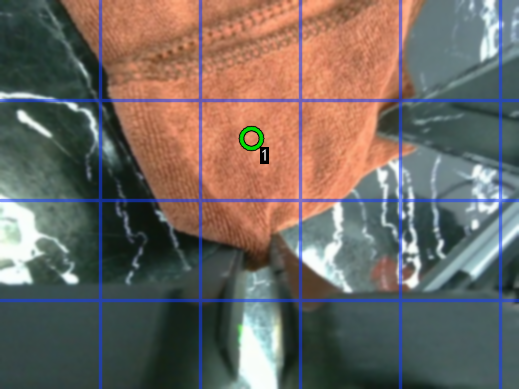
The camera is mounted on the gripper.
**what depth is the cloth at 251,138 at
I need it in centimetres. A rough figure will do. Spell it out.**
thirteen centimetres

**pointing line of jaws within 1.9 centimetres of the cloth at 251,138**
no

